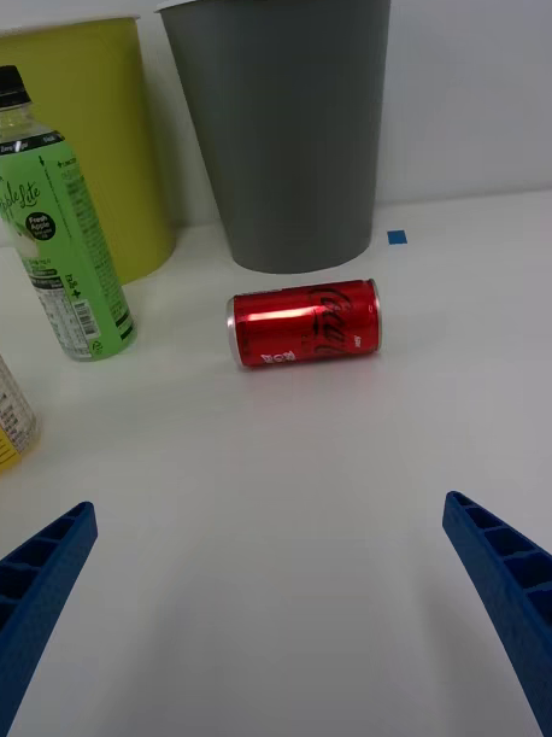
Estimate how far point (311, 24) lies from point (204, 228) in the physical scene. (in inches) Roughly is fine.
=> 12 inches
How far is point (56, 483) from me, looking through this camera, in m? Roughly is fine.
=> 0.29 metres
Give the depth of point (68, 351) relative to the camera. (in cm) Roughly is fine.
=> 39 centimetres
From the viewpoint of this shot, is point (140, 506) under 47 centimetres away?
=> Yes
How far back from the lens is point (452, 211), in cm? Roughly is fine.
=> 56 centimetres
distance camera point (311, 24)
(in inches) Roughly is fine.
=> 14 inches
